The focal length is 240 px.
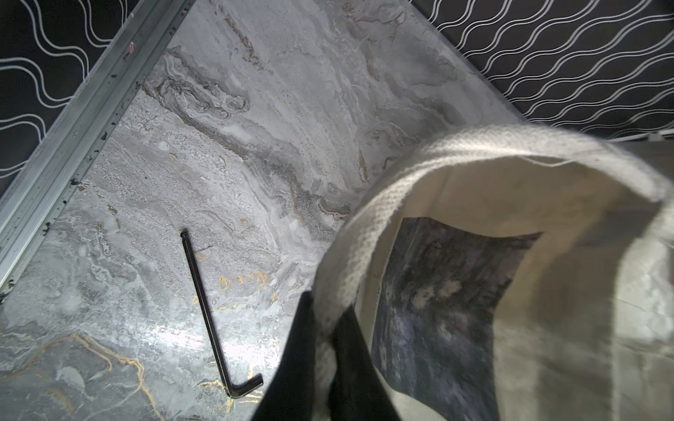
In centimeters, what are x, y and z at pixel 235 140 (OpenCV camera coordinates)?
(-12.3, -6.9, 30.2)

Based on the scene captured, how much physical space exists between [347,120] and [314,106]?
5.4 cm

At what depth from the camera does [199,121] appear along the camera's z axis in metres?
0.29

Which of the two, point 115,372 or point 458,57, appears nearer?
point 115,372

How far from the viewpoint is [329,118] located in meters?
0.35

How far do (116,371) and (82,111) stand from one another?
26.1 centimetres

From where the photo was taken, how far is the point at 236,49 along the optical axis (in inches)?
12.16

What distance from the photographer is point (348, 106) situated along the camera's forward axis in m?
0.37

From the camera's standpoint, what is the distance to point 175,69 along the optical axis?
282 mm

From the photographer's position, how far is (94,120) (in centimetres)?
25.5

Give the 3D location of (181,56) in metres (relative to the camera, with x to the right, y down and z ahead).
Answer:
(-0.182, -0.160, 0.285)

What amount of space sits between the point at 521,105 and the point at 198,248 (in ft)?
2.32

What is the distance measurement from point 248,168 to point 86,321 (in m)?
0.22

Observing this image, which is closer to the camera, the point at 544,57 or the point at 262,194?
the point at 262,194

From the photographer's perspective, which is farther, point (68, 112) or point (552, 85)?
point (552, 85)

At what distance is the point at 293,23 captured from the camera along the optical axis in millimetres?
342

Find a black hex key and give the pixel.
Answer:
(207, 309)

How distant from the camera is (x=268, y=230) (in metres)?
0.31
